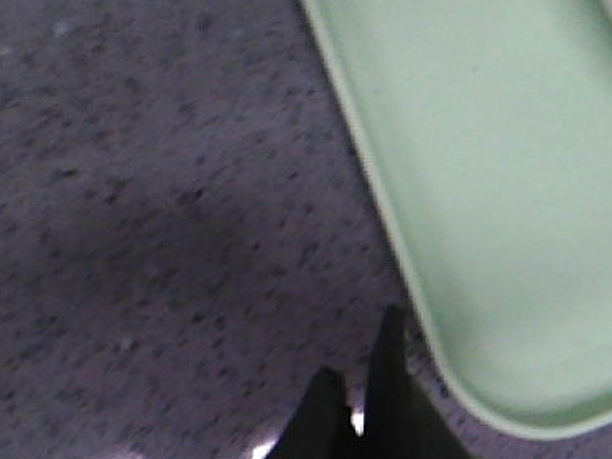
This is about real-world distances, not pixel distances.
Measure how far point x=127, y=413 and point x=15, y=328 are from each other. 3.7 cm
What's the camera depth reading for point x=155, y=83? 23.0 cm
How far does the camera sit from point x=143, y=458? 22.3 cm
How far off is point x=598, y=232 from whoever took this picture? 23.9 cm
Could you estimate how far point x=15, y=328 is from the camera? 22.2 cm
